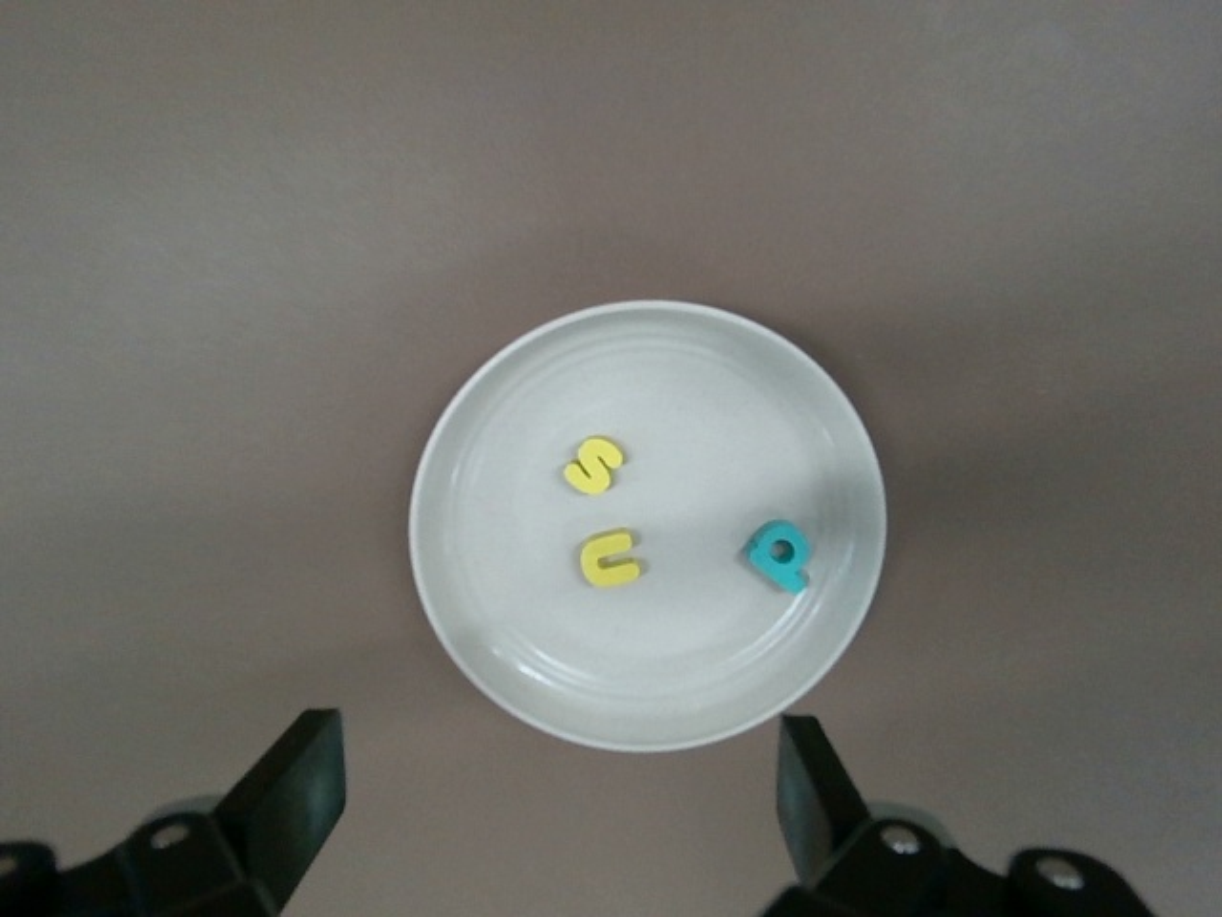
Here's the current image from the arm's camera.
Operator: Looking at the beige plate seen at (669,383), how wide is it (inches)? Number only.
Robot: 7.8
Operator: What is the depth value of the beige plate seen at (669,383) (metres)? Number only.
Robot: 0.308
